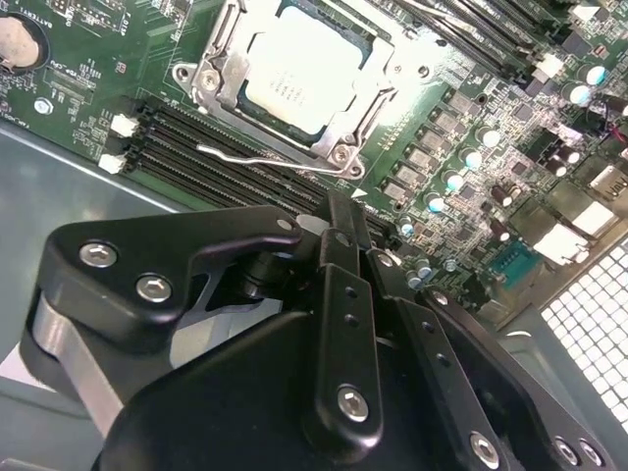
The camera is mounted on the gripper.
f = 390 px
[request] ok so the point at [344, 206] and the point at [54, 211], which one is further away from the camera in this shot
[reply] The point at [54, 211] lies farther out.
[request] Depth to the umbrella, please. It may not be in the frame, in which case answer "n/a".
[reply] n/a
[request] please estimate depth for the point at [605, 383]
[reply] 164 mm from the camera.
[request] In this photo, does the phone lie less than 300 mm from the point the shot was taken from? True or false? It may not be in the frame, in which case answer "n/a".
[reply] n/a
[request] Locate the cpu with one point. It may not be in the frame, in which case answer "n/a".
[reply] [311, 67]
